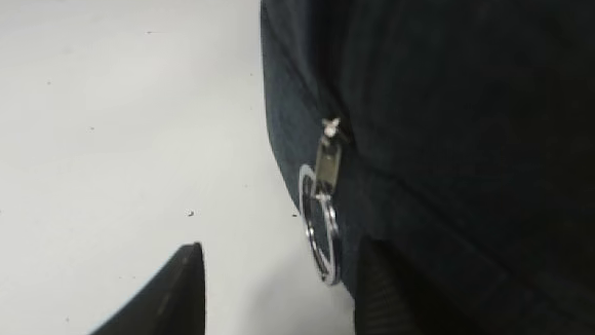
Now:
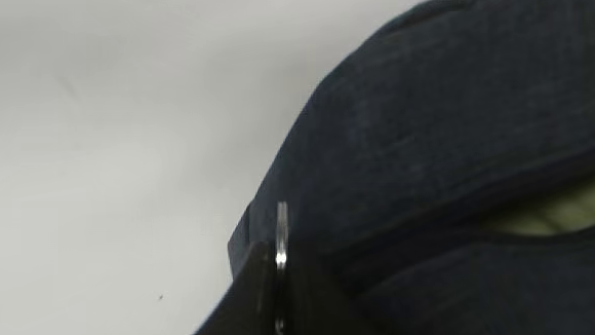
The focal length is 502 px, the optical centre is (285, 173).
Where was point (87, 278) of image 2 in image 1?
[83, 209]
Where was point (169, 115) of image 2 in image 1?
[175, 5]
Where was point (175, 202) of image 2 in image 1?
[193, 103]
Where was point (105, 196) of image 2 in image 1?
[100, 107]
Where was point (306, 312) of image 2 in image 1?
on the gripper
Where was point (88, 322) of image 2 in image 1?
[88, 264]
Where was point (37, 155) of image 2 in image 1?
[11, 70]
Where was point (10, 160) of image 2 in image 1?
out of view
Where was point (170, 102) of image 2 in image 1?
out of view
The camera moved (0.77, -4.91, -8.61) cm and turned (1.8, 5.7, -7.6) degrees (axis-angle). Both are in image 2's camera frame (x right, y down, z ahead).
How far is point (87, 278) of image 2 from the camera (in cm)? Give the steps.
Same point in image 1: (83, 209)
Lens distortion: small
Corrected for the turn = (83, 209) rotated by (-1.8, -5.7, 7.6) degrees = (18, 195)
Shift in y = 195 - 278 = -83 px
Pixels from centre = 195 - 173 = 22 px
Depth = (focal length * move down - pixels from centre * move ahead) / shift = (502 * (-4.91) - 22 * (-8.61)) / (-83) = (-2464.82 - (-189.42)) / (-83) = -2275.4 / (-83) = 27.4 cm
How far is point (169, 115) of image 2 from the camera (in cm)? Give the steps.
Same point in image 1: (175, 5)
Lens distortion: small
Corrected for the turn = (175, 5) rotated by (-1.8, -5.7, 7.6) degrees = (146, 2)
Shift in y = 2 - 115 = -113 px
Pixels from centre = 2 - 173 = -171 px
Depth = (focal length * move down - pixels from centre * move ahead) / shift = (502 * (-4.91) - (-171) * (-8.61)) / (-113) = (-2464.82 - 1472.31) / (-113) = -3937.13 / (-113) = 34.8 cm
